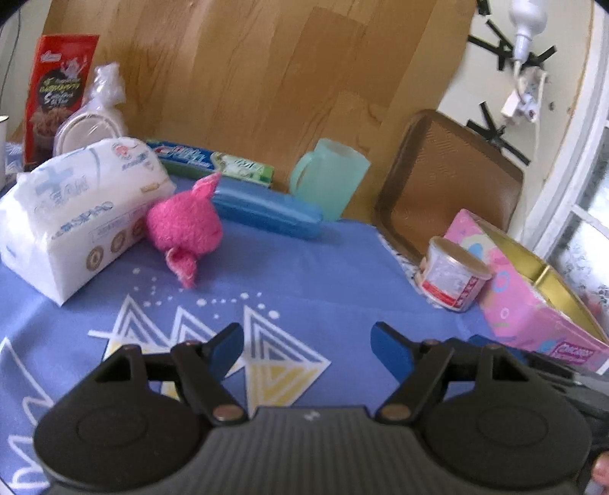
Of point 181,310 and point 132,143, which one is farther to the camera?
point 132,143

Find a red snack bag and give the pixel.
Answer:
[57, 91]

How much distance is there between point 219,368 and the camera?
0.351ft

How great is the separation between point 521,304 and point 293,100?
41.9 cm

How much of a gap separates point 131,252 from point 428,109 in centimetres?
48.8

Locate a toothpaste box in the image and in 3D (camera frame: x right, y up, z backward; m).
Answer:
(213, 162), at (-0.137, 0.139, -0.364)

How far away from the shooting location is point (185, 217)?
177 mm

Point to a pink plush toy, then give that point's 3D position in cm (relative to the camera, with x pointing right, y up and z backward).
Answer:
[185, 225], at (-8.4, 2.5, -17.6)

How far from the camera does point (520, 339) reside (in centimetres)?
25.2

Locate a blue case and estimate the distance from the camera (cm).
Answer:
[266, 208], 29.1 cm

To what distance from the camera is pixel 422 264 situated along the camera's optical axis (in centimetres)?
31.7

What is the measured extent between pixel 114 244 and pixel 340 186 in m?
0.291

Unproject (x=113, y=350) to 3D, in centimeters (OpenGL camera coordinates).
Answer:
(-10.7, -4.8, -12.1)

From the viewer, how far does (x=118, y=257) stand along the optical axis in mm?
180

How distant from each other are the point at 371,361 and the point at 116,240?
20.1 centimetres

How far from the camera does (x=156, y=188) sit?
20.3 centimetres

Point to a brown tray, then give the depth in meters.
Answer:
(448,179), 0.466 meters

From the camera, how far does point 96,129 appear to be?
221 mm

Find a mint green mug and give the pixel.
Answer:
(329,179)

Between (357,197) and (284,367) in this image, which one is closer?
(284,367)

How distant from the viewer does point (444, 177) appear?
1.517ft

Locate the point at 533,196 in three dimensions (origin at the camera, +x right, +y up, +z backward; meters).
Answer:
(0.584, 0.171, -0.560)

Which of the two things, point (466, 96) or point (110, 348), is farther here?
point (466, 96)
